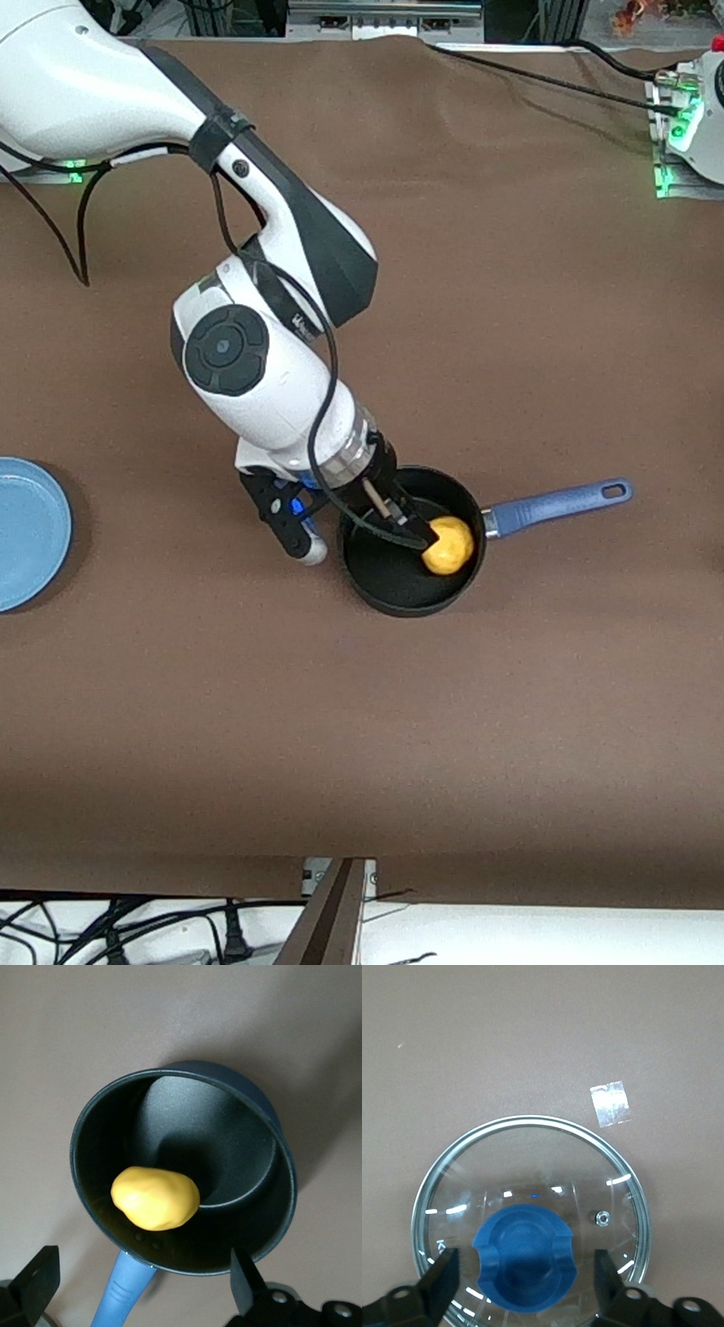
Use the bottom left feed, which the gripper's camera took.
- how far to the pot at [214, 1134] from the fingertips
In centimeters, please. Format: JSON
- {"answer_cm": 13.9}
